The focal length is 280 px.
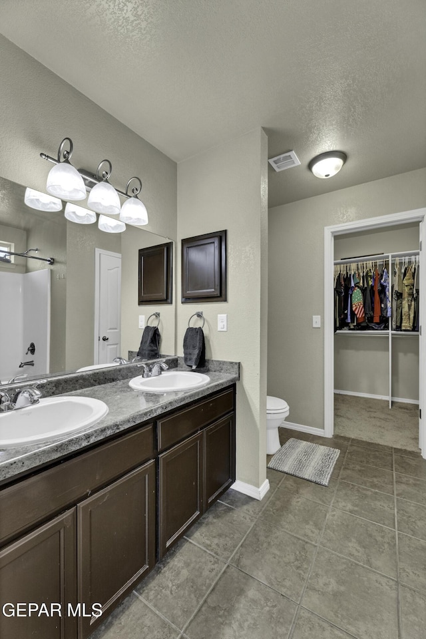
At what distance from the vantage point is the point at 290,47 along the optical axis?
1.38m

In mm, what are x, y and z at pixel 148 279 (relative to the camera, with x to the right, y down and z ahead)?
(-497, -311, 2160)

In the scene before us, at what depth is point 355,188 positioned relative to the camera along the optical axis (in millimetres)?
2734

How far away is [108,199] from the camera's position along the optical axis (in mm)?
1640

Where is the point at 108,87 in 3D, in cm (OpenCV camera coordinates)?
(-60, -133, 160)

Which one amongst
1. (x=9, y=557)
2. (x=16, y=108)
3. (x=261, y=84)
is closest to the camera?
(x=9, y=557)

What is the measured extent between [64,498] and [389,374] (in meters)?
4.10

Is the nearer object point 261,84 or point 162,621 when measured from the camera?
point 162,621

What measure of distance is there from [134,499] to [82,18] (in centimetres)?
212

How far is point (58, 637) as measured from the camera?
3.01ft

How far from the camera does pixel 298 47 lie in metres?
1.38

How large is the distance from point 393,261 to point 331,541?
3628 mm

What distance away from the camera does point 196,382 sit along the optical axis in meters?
1.81

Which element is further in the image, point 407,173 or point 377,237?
point 377,237

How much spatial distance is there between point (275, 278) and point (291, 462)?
1.88 meters

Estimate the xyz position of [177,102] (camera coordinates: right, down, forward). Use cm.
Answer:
(-22, -133, 172)

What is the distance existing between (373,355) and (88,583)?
4247mm

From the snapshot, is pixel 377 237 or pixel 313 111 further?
pixel 377 237

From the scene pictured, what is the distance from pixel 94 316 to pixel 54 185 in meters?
0.74

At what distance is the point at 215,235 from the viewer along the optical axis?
2.09 metres

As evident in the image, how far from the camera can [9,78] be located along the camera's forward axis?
132 centimetres

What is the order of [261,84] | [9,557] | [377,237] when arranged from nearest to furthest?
[9,557], [261,84], [377,237]

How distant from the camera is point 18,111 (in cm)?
135
